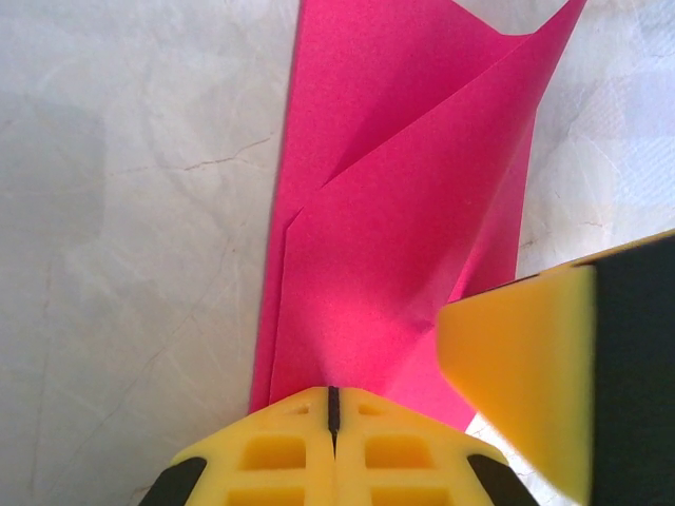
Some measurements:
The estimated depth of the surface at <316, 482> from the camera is 5.6 cm.
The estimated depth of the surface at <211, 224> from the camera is 7.3 cm.
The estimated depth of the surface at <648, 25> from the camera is 18.0 cm.
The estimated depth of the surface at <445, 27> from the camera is 10.1 cm.
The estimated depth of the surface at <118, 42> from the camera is 6.0 cm.
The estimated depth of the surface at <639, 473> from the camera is 5.4 cm.
